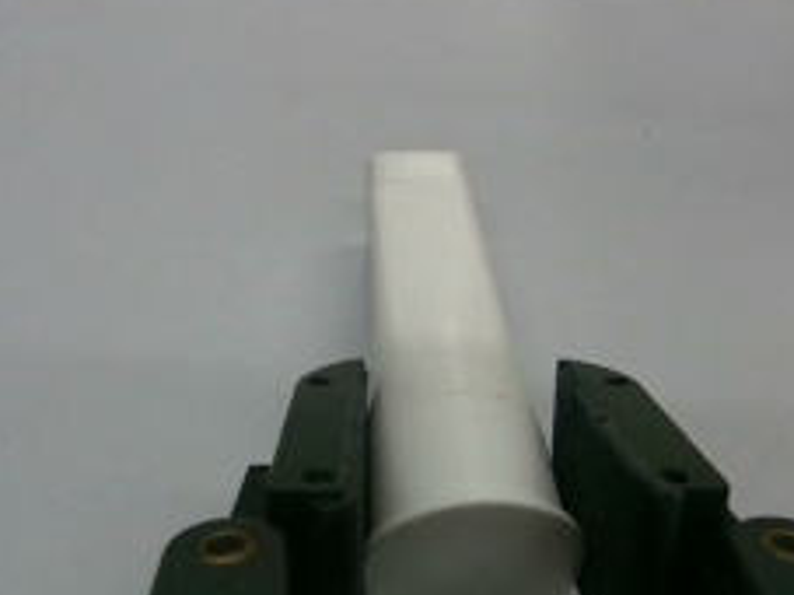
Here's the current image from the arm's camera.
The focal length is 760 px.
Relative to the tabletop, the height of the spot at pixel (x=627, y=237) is 0.0 cm.
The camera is 10.5 cm above the tabletop.
